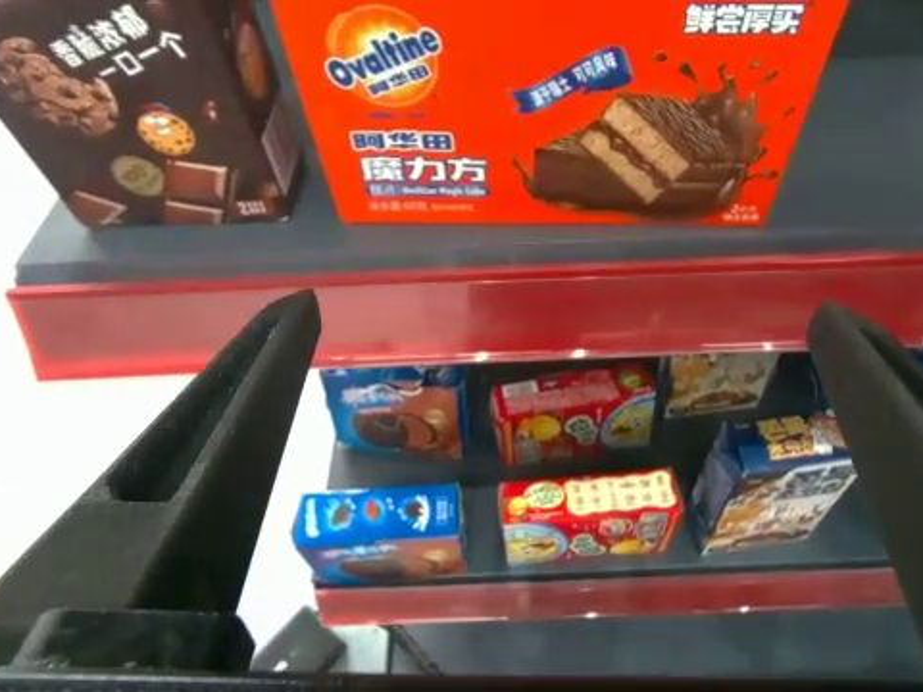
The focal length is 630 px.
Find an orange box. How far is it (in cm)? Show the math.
Position in the image: (533, 112)
Endpoints: (308, 113), (804, 113)
Size in the image = 804 - 308 = 496 px
Physical size ≈ 15.4 cm
Distance from the camera = focal length · physical size / size in the image = 630 · 15.4 / 496 = 19.6 cm
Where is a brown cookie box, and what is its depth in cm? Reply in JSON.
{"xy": [125, 85], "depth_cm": 18.5}
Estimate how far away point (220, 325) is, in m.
0.222
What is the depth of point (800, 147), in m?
0.258
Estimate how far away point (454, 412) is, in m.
0.530
